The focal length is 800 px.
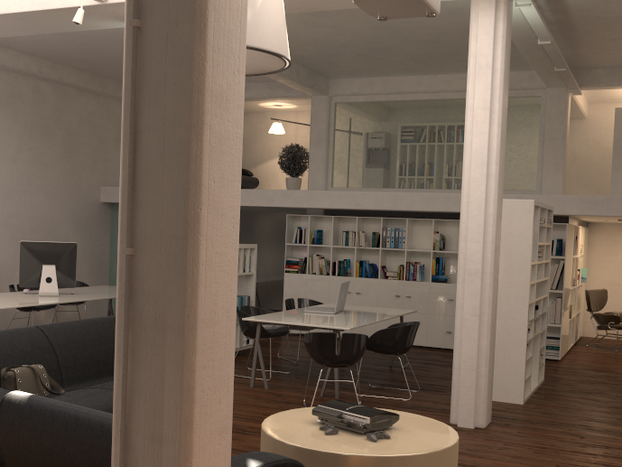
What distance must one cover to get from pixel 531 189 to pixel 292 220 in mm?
4865

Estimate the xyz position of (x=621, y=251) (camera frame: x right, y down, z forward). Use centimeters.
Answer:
(701, 41, 1818)

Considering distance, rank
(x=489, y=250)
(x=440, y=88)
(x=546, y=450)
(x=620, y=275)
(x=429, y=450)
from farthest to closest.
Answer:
(x=620, y=275) > (x=440, y=88) > (x=489, y=250) > (x=546, y=450) > (x=429, y=450)

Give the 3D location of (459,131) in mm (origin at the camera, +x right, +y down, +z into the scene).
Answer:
(2924, -1998, 15876)

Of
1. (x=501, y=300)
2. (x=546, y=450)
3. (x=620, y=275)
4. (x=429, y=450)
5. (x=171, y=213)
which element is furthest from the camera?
(x=620, y=275)

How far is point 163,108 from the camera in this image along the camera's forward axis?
3.32m

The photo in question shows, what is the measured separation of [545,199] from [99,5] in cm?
812

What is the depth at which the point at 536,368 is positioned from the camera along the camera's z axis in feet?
38.8

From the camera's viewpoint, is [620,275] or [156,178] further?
[620,275]

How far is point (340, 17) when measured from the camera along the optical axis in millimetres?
11953

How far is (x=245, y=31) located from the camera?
358cm

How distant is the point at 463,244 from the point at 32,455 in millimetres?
5862

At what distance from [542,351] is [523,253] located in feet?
8.24

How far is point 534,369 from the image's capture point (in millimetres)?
11840

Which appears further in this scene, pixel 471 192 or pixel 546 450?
pixel 471 192

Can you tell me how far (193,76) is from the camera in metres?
3.27

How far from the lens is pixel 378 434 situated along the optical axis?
20.3 ft

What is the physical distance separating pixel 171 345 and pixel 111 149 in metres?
15.8

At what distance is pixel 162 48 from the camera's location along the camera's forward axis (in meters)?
3.33

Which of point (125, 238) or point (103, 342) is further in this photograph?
point (103, 342)

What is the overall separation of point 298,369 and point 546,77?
6655 mm

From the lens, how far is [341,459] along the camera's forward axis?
19.0ft

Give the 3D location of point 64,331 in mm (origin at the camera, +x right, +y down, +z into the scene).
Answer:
(-2527, 999, 8136)
